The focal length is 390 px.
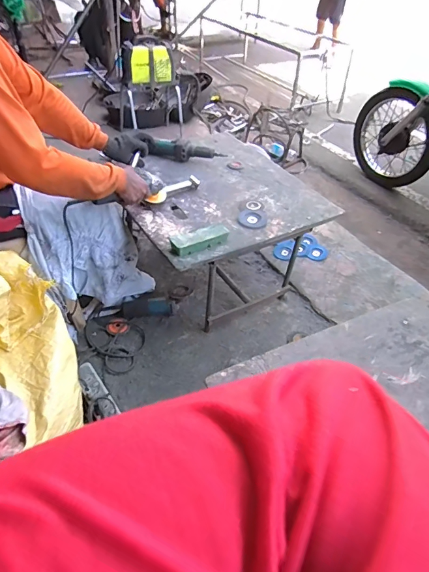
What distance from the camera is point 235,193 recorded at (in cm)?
140.0

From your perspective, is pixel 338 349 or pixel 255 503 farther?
pixel 338 349

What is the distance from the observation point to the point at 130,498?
108mm

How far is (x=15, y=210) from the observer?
3.435 ft

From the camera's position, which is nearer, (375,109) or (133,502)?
(133,502)

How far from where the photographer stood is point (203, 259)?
1133 millimetres

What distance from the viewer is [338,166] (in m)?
2.646

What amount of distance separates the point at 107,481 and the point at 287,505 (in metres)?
0.051

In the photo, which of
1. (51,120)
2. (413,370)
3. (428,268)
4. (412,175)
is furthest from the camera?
(412,175)

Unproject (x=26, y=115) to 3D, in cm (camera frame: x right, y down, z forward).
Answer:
(-42.0, -38.1, 87.5)

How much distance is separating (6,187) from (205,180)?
68.4cm

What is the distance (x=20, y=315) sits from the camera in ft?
3.664

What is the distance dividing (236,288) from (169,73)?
5.075 ft

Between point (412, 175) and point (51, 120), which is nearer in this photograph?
point (51, 120)

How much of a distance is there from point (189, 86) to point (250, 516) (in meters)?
2.885

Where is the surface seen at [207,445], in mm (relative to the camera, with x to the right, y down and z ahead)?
(-2, 50, 122)

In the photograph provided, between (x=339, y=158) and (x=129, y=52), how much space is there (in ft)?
4.894

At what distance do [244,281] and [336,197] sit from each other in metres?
1.165

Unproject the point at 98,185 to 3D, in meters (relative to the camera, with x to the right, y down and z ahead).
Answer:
(-0.307, -0.266, 1.040)

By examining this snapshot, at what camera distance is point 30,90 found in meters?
1.167

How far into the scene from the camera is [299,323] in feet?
4.782

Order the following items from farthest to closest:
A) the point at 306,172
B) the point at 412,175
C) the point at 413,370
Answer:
the point at 306,172, the point at 412,175, the point at 413,370

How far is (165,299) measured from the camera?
147.2 centimetres
